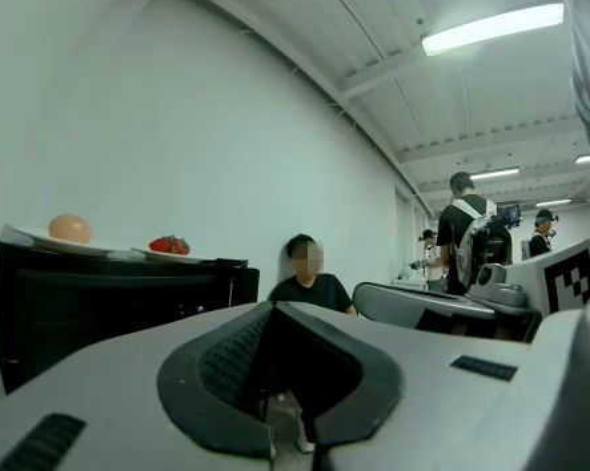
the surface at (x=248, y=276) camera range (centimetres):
40.1
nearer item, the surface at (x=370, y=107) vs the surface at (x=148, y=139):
surface at (x=148, y=139)
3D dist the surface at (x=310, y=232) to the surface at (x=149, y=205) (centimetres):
113.4
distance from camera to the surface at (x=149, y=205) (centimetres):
77.0
